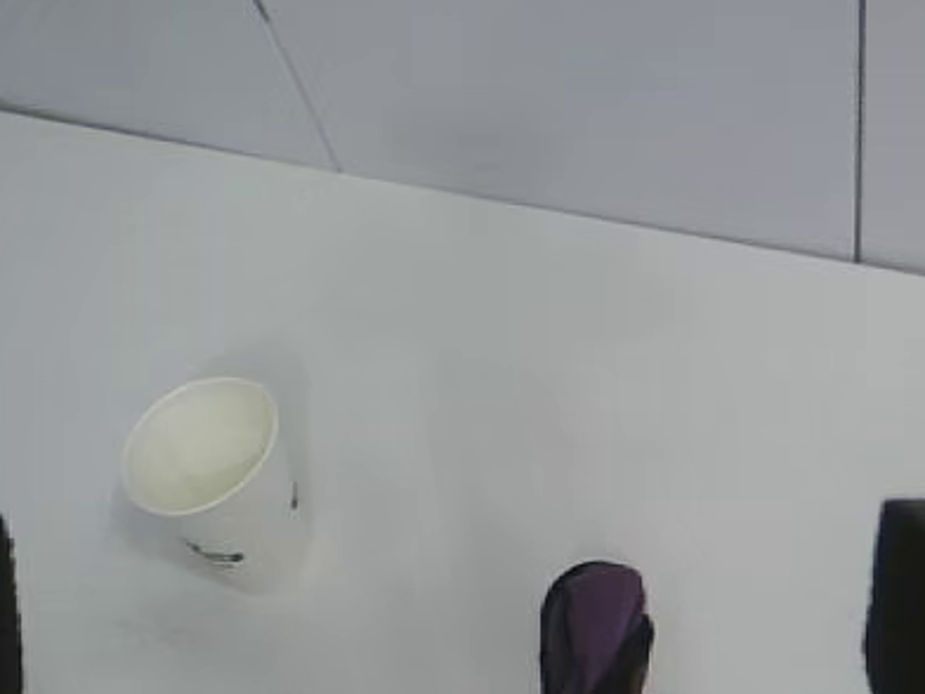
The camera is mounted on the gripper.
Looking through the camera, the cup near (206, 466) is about 663 millimetres away.
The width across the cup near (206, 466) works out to 76 millimetres.
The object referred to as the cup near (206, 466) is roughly 117 millimetres long.
